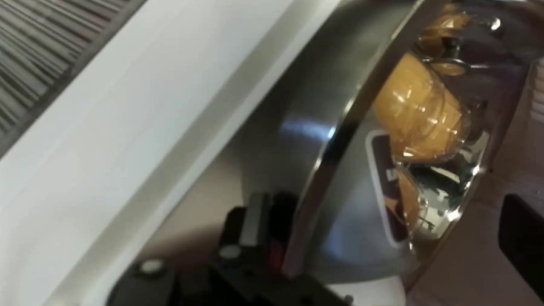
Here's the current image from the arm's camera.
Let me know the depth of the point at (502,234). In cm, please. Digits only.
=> 16
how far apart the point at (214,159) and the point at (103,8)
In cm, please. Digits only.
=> 9
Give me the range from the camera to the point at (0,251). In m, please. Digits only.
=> 0.14
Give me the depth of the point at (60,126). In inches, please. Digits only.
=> 6
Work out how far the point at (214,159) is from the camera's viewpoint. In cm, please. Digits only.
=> 14
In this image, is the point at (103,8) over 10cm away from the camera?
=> Yes.
